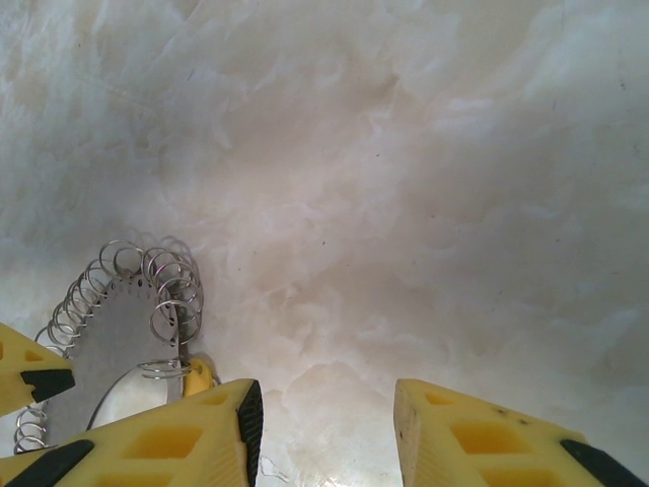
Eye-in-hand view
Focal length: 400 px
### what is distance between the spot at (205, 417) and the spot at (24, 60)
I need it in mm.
421 mm

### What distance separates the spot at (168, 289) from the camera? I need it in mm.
206 mm

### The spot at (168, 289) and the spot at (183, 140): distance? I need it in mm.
79 mm

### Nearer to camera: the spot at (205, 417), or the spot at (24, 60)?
The spot at (205, 417)

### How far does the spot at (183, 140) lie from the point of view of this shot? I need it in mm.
212 mm

